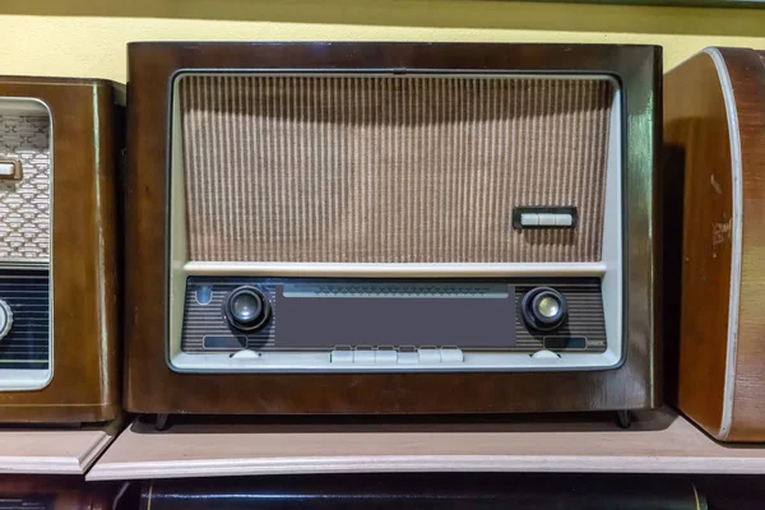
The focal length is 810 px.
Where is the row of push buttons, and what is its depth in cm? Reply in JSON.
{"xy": [398, 356], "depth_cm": 84.3}
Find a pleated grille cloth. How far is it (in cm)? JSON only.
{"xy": [389, 167], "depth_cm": 84.6}
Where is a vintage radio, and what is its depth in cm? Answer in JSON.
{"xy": [390, 227], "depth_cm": 85.6}
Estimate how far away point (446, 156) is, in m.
0.847
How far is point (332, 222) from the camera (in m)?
0.854
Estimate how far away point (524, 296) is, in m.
0.865
